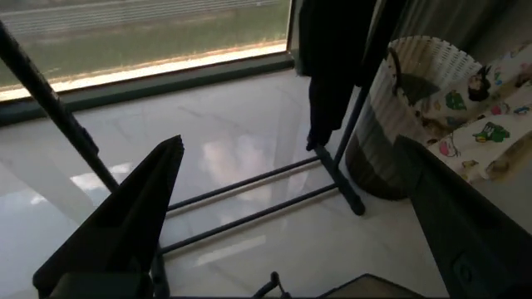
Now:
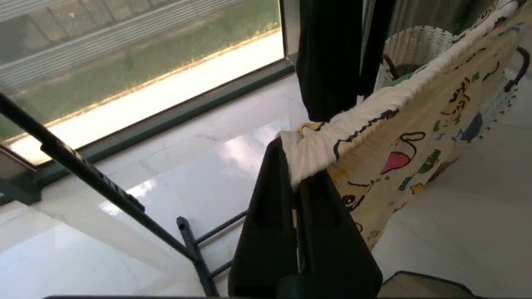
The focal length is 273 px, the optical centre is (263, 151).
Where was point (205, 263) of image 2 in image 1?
[159, 238]
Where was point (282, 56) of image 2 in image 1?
[284, 50]
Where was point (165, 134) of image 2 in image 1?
[147, 100]
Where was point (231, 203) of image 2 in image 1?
[201, 180]
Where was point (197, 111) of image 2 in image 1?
[186, 84]
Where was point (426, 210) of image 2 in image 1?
[402, 225]
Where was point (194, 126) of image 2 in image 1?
[179, 98]
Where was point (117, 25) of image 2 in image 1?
out of view
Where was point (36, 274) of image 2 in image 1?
out of view
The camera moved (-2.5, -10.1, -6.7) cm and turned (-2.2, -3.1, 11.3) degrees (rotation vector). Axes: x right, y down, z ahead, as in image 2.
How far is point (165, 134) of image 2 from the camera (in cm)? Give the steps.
Same point in image 1: (147, 100)
Lens distortion: small
With the camera's turn undone = (147, 100) rotated by (2.2, 3.1, -11.3) degrees = (155, 112)
Parallax in y = 112 - 134 = -22 px
Pixels from centre = 112 - 151 = -39 px
Depth = (focal length · move down - pixels from centre · move ahead) / parallax = (273 · (-10.1) - (-39) · (-6.7)) / (-22) = (-2757.3 - 261.3) / (-22) = -3018.6 / (-22) = 137.2 cm
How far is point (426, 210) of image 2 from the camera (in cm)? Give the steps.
Same point in image 1: (402, 225)
Lens distortion: small
With the camera's turn undone = (402, 225) rotated by (2.2, 3.1, -11.3) degrees = (431, 185)
Parallax in y = 185 - 210 = -25 px
Pixels from centre = 185 - 151 = 34 px
Depth = (focal length · move down - pixels from centre · move ahead) / parallax = (273 · (-10.1) - 34 · (-6.7)) / (-25) = (-2757.3 - (-227.8)) / (-25) = -2529.5 / (-25) = 101.2 cm
